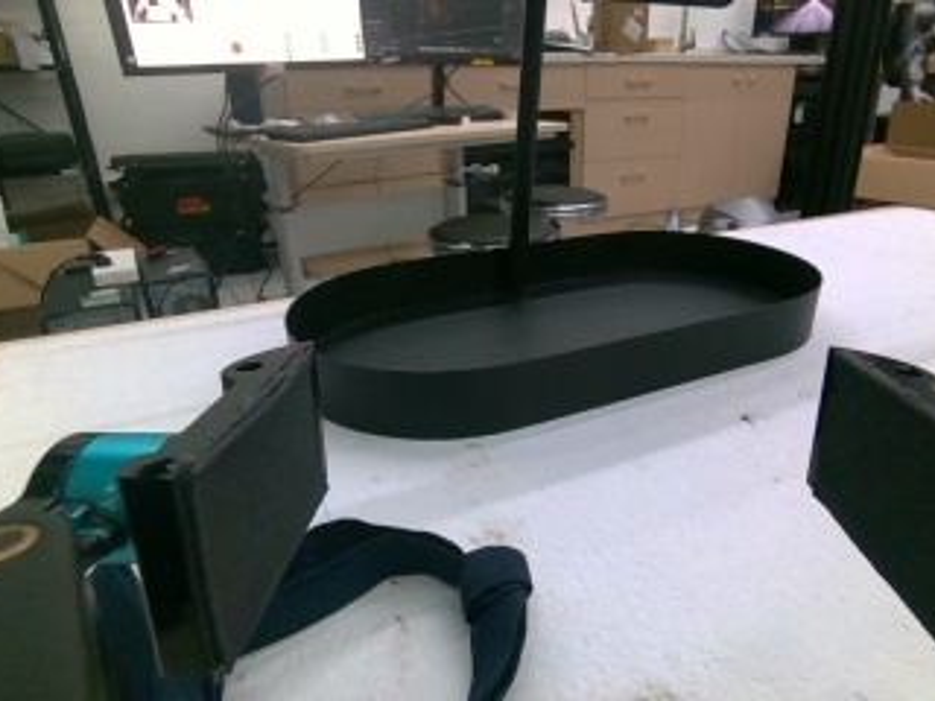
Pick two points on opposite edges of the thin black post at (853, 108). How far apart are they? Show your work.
True size: about 10.5 cm
Edges: (822, 103), (871, 112)
Apparent size = sqrt((871 - 822)^2 + (112 - 103)^2) = 50 px
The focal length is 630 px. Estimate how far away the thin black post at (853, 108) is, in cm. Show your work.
Distance from the camera = focal length * true size / apparent size = 630 * 10.5 / 50 = 132.3 cm
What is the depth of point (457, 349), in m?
0.34
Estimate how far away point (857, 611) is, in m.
0.17
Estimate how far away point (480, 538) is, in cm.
20.3
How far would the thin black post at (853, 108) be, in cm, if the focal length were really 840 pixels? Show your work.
Distance from the camera = focal length * true size / apparent size = 840 * 10.5 / 50 = 176.4 cm
